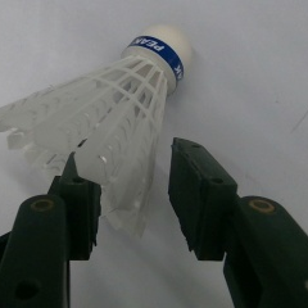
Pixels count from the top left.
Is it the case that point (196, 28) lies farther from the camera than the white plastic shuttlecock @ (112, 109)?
Yes
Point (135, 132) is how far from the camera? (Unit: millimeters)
The camera is 84 millimeters from point (135, 132).
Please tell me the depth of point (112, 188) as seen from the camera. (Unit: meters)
Approximately 0.08 meters.
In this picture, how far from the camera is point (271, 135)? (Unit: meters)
Somewhere near 0.13 meters.
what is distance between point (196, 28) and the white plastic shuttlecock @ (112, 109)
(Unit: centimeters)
My estimate is 8 centimeters.
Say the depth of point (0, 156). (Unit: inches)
5 inches.
